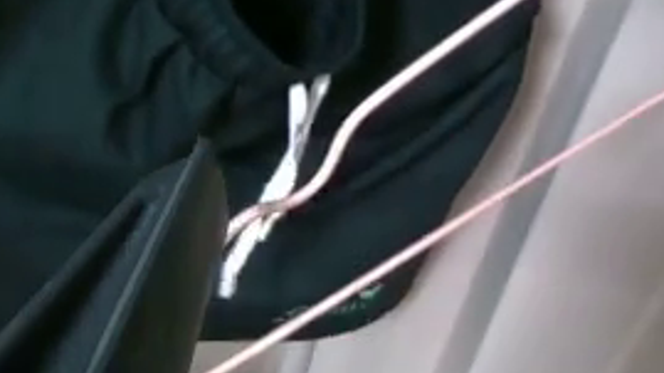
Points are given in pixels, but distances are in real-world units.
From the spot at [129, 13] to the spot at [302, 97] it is one hundred three millimetres.
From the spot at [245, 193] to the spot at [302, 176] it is thirty-six millimetres.
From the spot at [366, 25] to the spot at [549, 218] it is two hundred sixty-two millimetres.
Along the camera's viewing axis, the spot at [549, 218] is six hundred fifty-nine millimetres out.
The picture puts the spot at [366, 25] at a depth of four hundred ninety-three millimetres.
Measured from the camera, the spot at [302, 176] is five hundred eight millimetres away.
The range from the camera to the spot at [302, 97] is four hundred eighty millimetres.
